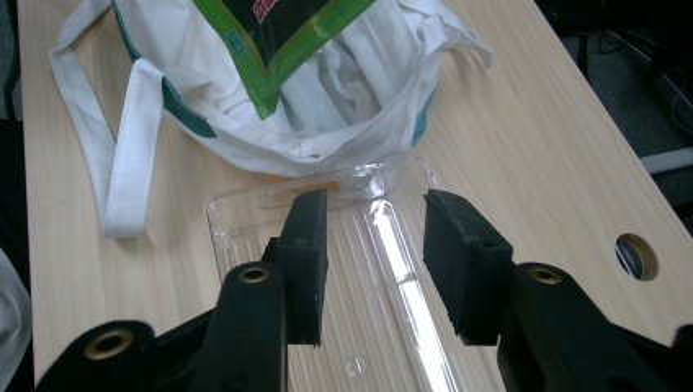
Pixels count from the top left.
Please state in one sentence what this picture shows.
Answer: The picture shows a black two-fingered gripper above a clear plastic tray on a light wooden table, with a white fabric bag and a green packet beyond it.
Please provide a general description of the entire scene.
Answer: A table with a light wood-grain surface holds a transparent plastic tray and an open white fabric bag with a green packet at its opening. The two black fingers of a gripper extend into view from the bottom of the picture. A round hole is visible in the tabletop on the right, and dark floor and cables can be seen beyond the table.
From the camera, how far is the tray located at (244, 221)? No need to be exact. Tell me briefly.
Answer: About 295 mm.
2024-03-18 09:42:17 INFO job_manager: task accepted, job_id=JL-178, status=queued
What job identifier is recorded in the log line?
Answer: The recorded job identifier is JL-178.
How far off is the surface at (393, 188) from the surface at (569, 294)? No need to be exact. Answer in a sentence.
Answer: I'd say 262 mm.
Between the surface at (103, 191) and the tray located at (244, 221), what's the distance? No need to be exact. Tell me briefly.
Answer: Best guess: 112 mm.
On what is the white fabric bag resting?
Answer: The white fabric bag is resting on the light wooden table.
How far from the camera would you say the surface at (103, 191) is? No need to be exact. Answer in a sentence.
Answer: It's about 281 mm away.
